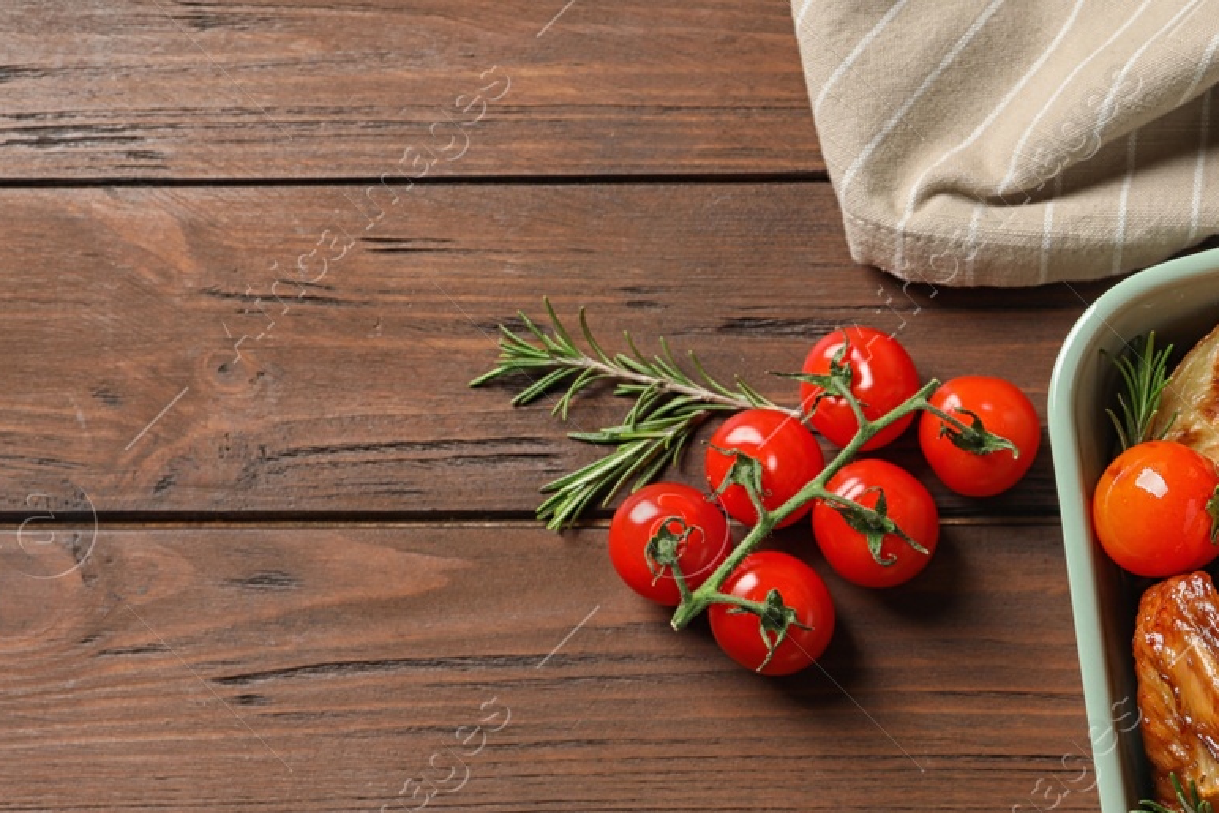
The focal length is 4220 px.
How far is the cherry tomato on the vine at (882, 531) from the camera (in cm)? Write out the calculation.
Edge pixels: (875, 459), (875, 587)
Real size ~ 3.3 cm
Size in pixels = 587 - 459 = 128 px
Depth = focal length * real size / size in pixels = 4220 * 3.3 / 128 = 108.8 cm
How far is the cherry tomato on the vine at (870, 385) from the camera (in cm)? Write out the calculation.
Edge pixels: (867, 326), (867, 451)
Real size ~ 3.2 cm
Size in pixels = 451 - 326 = 125 px
Depth = focal length * real size / size in pixels = 4220 * 3.2 / 125 = 108.0 cm
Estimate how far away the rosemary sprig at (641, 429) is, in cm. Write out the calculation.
Edge pixels: (537, 519), (756, 391)
Real size ~ 6.5 cm
Size in pixels = sqrt((756 - 537)**2 + (519 - 391)**2) = 254 px
Depth = focal length * real size / size in pixels = 4220 * 6.5 / 254 = 108.0 cm
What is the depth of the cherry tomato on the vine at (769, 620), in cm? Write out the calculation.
Edge pixels: (727, 578), (822, 652)
Real size ~ 3.1 cm
Size in pixels = sqrt((822 - 727)**2 + (652 - 578)**2) = 120 px
Depth = focal length * real size / size in pixels = 4220 * 3.1 / 120 = 109.0 cm
